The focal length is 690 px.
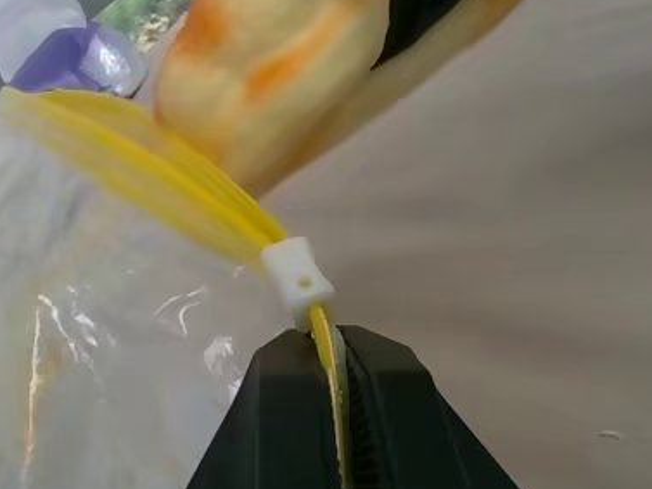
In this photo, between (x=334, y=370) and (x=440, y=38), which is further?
(x=440, y=38)

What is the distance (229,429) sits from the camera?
0.234 feet

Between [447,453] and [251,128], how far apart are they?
7.5 cm

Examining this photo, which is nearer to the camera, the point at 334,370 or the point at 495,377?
the point at 334,370

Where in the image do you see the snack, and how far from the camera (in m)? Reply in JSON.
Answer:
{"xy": [287, 23], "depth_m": 0.123}

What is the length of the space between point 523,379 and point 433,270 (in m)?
0.05

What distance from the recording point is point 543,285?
18.4 cm

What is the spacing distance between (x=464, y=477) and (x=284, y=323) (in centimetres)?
4.0

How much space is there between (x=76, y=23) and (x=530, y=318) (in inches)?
19.72

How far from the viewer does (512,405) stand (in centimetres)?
16.1

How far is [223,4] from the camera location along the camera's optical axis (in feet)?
0.41

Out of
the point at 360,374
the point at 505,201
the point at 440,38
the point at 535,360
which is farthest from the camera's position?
the point at 505,201

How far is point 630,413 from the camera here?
0.15 m

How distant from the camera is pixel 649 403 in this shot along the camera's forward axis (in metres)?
0.15

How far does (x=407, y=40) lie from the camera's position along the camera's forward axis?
130mm

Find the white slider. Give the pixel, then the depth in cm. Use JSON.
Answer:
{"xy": [298, 273], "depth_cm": 9.9}

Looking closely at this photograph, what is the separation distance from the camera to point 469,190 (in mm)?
227

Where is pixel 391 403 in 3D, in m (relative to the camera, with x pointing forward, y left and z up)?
(0.073, -0.007, -0.017)

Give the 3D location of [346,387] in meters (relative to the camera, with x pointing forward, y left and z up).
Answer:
(0.080, -0.002, -0.017)
